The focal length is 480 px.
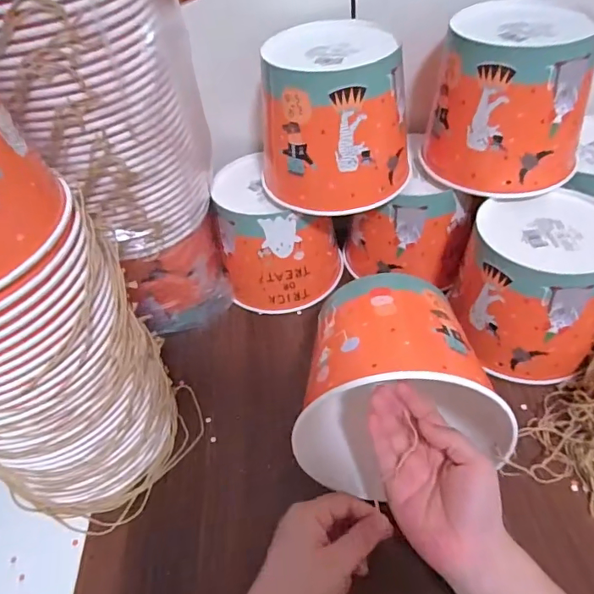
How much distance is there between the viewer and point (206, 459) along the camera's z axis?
1.513 ft

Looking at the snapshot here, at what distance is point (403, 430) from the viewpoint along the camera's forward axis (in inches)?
14.45

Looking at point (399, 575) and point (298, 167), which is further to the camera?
point (298, 167)

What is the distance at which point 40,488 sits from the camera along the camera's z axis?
0.415 metres

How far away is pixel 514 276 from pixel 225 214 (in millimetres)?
296

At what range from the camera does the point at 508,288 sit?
0.430 metres

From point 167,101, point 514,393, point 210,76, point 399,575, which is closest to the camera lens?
point 399,575

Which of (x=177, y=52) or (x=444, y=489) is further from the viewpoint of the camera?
(x=177, y=52)

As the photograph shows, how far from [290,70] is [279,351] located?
0.950ft

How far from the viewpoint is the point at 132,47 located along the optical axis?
36.5cm

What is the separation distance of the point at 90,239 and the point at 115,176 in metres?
0.094

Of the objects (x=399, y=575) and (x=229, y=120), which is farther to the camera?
(x=229, y=120)

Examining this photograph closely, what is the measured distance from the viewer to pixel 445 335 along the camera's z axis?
36.2 centimetres

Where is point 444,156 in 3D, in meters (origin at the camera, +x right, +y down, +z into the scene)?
(0.154, -0.146, 0.496)

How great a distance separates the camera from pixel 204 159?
49.3cm

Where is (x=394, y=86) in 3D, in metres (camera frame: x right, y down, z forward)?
(0.088, -0.189, 0.428)

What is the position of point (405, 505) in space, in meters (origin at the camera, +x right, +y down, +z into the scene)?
(0.079, 0.152, 0.347)

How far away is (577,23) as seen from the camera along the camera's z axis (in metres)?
0.436

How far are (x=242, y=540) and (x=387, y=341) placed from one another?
0.219 m

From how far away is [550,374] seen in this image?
477 millimetres

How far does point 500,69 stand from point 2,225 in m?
0.400

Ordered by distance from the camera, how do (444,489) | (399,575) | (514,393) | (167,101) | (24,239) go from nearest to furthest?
(24,239) → (444,489) → (399,575) → (167,101) → (514,393)

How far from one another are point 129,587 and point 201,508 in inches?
3.13
